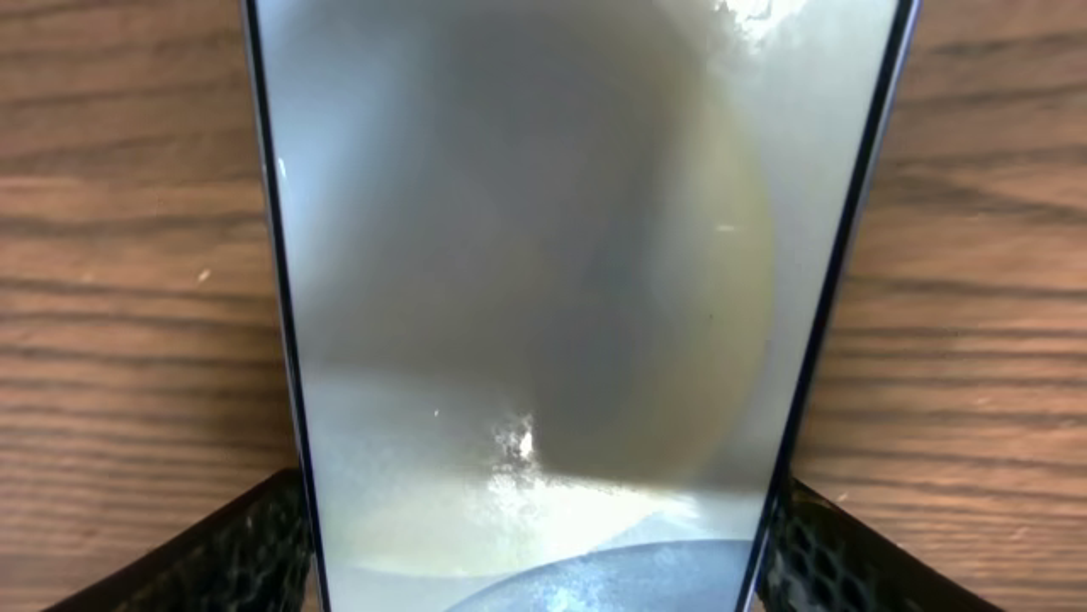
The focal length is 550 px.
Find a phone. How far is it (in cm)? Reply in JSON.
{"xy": [568, 170], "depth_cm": 6.9}
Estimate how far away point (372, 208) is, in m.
0.07
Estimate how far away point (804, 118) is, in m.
0.07
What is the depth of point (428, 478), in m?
0.09
